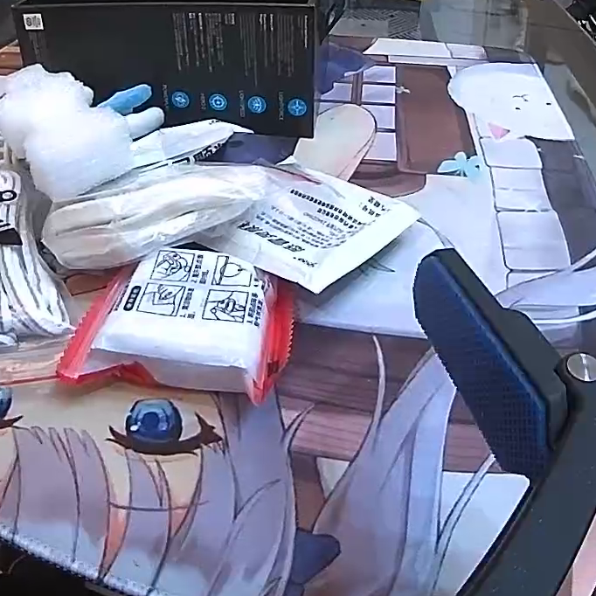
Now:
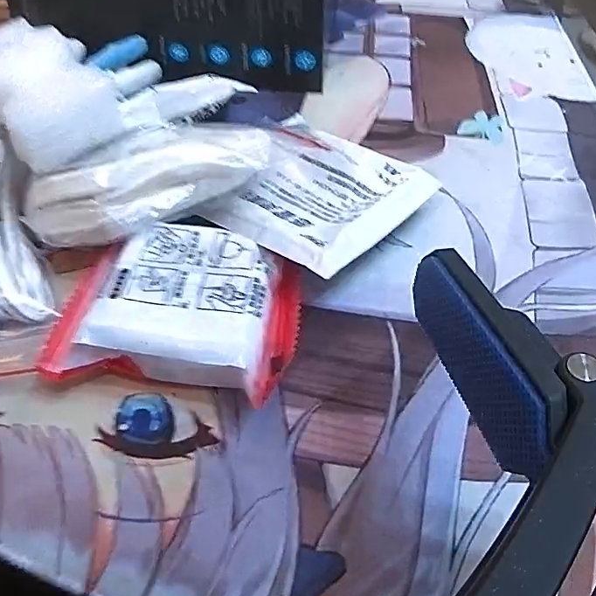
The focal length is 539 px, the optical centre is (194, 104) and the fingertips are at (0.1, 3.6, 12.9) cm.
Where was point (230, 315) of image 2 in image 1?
[232, 324]
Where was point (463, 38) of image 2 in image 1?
[446, 85]
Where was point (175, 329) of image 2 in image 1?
[183, 337]
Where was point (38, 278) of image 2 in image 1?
[55, 296]
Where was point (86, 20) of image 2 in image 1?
[95, 67]
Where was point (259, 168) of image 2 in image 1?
[257, 199]
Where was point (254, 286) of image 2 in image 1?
[253, 300]
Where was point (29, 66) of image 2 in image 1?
[46, 107]
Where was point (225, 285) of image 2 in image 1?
[226, 299]
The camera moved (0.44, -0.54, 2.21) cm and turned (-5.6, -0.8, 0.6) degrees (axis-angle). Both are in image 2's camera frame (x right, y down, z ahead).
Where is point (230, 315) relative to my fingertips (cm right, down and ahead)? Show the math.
Match in image 1: (232, 324)
Lens distortion: noticeable, but triangulation still works here
Without the rotation = (232, 324) rotated by (5.6, 0.8, -0.6) degrees = (240, 264)
Parallax in y = 264 − 315 = -51 px
Pixels from centre = 264 − 104 = 160 px
Depth = (focal length × move down − pixels from centre × move ahead) / parallax = (539 × (-0.54) − 160 × 2.21) / (-51) = (-291.06 − 353.6) / (-51) = -644.66 / (-51) = 12.6 cm
Right of the camera ≈ 0.9 cm
Down from the camera ≈ 5.2 cm
From the fingertips = (right, down, depth) − fingertips = (0.9, 5.2, 12.6) − (0.1, 3.6, 12.9) = (0.8, 1.6, -0.3) cm
Would the fingertips close on that exact spot? maybe
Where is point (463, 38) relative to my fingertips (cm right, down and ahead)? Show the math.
Match in image 1: (446, 85)
Lens distortion: too large to triangulate
Estimated depth ≈ 30.5 cm
Right of the camera ≈ 16.8 cm
Down from the camera ≈ -4.2 cm
From the fingertips = (right, down, depth) − fingertips = (16.8, -4.2, 30.5) − (0.1, 3.6, 12.9) = (16.7, -7.8, 17.6) cm
Would the fingertips close on that exact spot? no
